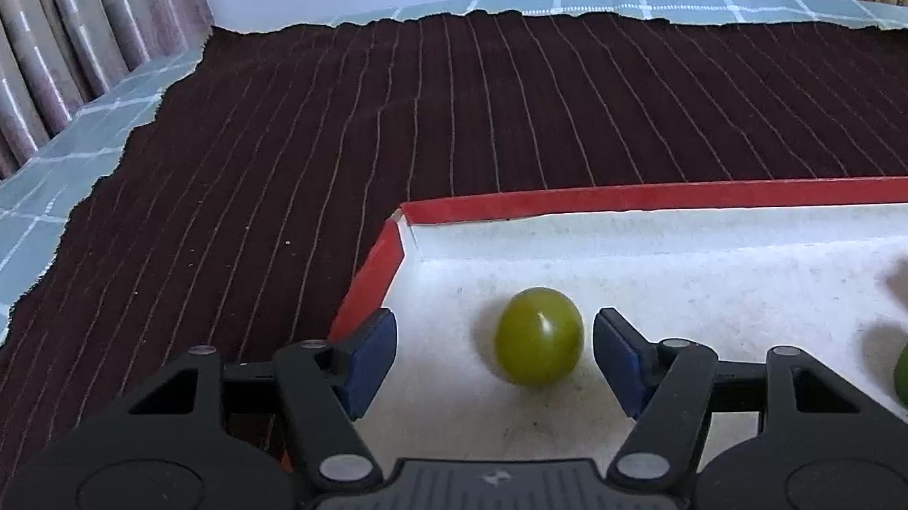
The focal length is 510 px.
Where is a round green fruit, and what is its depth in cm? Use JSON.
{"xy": [538, 346], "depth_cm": 15.8}
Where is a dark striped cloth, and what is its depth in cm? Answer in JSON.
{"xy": [501, 99], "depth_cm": 33.3}
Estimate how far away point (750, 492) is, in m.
0.050
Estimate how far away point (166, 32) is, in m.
0.882
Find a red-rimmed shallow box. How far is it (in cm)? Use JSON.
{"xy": [704, 197], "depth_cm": 19.3}
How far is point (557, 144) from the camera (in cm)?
28.5
